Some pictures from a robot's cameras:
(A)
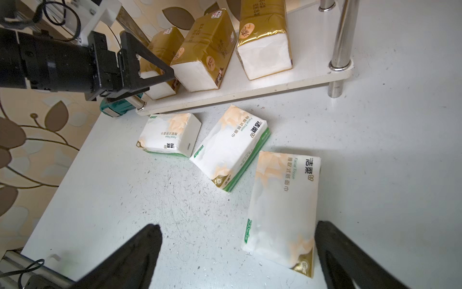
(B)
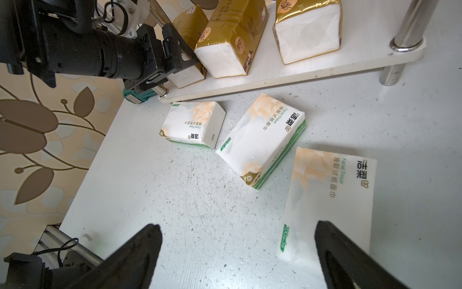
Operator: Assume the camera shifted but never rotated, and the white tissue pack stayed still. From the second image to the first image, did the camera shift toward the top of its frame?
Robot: yes
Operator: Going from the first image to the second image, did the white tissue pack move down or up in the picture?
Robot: up
